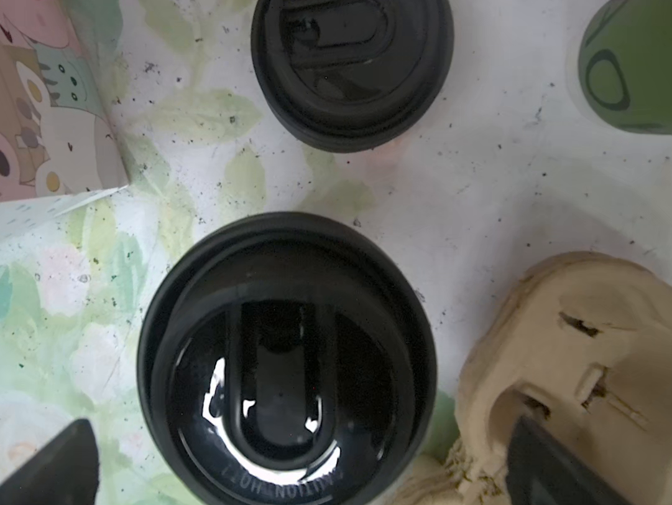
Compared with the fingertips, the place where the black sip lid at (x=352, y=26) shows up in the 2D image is higher.
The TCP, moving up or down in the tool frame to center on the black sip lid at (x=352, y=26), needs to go 7.1 cm up.
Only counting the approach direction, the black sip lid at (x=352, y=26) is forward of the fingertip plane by 12.1 cm.
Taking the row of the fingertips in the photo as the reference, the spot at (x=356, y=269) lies above it.
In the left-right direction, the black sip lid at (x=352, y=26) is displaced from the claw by 2.3 cm right.
